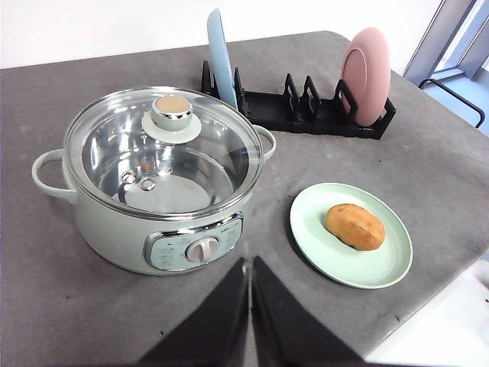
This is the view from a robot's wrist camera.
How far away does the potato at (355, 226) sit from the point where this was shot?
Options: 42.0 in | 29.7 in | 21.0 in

21.0 in

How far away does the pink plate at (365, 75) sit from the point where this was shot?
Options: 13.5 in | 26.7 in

26.7 in

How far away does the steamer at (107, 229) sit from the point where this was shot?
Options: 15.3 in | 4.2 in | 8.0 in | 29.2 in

15.3 in

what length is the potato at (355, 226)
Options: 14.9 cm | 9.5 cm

9.5 cm

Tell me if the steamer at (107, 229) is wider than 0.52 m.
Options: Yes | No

No

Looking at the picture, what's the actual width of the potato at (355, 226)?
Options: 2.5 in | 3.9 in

2.5 in

